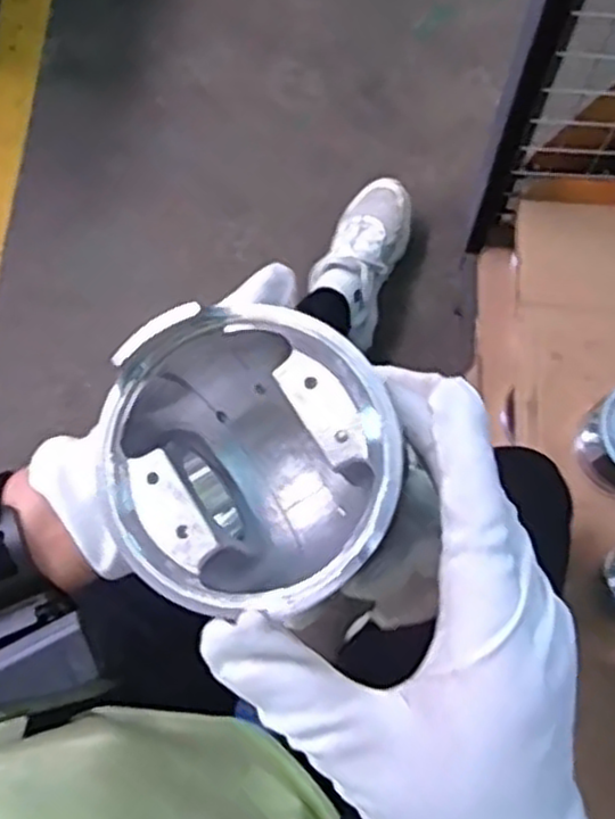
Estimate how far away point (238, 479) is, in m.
0.25
